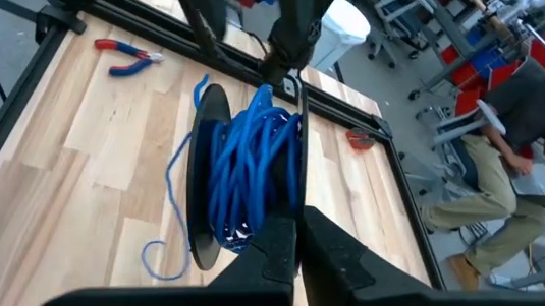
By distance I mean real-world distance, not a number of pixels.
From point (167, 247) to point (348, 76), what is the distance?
2.799m

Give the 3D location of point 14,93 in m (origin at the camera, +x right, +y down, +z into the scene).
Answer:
(-0.316, -0.074, 0.396)

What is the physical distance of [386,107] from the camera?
3028mm

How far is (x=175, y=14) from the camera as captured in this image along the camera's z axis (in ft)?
2.150

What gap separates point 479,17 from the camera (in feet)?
10.472

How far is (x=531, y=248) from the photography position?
2916 millimetres

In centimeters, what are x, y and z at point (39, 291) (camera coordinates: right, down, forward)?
(-22.0, 13.0, 30.0)

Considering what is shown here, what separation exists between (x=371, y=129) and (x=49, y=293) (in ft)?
2.382

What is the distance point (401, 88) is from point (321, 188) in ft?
10.614

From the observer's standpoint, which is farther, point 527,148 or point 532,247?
point 532,247

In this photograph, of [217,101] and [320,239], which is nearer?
[320,239]

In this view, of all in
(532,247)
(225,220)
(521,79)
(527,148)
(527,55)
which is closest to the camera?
(225,220)

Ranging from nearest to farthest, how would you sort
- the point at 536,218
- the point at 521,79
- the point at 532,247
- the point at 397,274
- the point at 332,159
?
the point at 397,274 → the point at 332,159 → the point at 536,218 → the point at 521,79 → the point at 532,247

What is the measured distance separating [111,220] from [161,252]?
0.069 m

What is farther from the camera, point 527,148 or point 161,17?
point 527,148

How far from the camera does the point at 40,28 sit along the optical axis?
19.32 inches

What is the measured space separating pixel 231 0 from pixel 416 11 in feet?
7.295

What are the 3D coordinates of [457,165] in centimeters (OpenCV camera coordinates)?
(114.7, 7.6, 205.0)

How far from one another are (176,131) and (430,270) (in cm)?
55.4

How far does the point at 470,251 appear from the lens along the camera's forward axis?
207.6cm

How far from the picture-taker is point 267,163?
0.358ft

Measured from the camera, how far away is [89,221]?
0.359 metres

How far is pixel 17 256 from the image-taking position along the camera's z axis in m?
0.305
